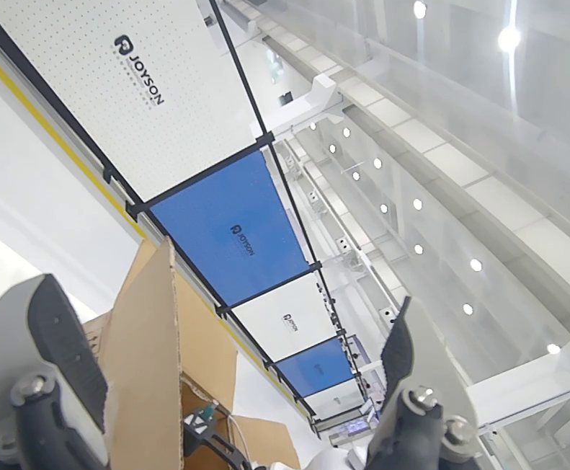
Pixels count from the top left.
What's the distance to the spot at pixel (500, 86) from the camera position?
Around 5.92 m.
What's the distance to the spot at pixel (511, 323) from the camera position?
Around 6.23 m.
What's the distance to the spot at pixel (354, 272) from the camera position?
Around 7.79 m.
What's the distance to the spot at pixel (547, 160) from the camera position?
Around 5.70 m.
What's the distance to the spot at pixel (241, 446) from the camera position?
Around 0.50 m.
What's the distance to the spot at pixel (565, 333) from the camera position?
Around 5.52 m.
